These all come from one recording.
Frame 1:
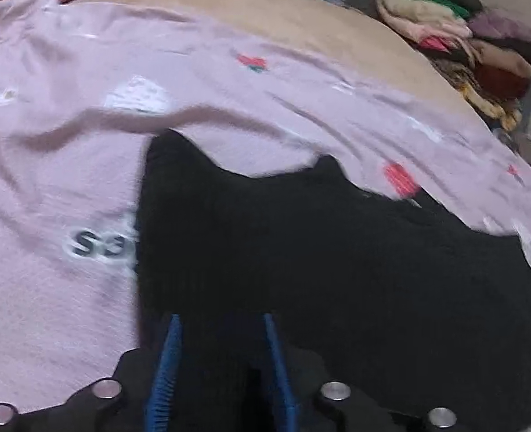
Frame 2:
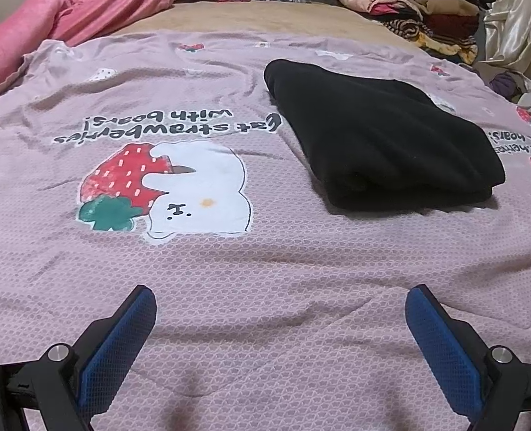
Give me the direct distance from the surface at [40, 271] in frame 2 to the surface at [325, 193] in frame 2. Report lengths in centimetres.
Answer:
23.1
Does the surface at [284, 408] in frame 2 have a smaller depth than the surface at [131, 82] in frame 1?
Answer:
yes
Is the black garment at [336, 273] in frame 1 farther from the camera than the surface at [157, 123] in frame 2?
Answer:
no
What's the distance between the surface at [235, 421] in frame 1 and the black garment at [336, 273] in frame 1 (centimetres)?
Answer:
12.4
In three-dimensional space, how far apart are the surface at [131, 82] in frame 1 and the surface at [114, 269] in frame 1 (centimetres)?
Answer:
20.0
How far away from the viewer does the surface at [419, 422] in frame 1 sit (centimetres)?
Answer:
6.5
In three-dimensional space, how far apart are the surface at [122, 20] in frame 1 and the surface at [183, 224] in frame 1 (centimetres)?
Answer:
45.1
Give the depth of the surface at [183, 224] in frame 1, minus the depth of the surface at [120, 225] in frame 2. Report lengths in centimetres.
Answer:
-3.1
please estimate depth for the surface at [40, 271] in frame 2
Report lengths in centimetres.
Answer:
16.8
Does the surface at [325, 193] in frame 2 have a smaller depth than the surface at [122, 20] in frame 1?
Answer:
yes
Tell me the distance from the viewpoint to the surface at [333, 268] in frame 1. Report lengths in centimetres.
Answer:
22.1
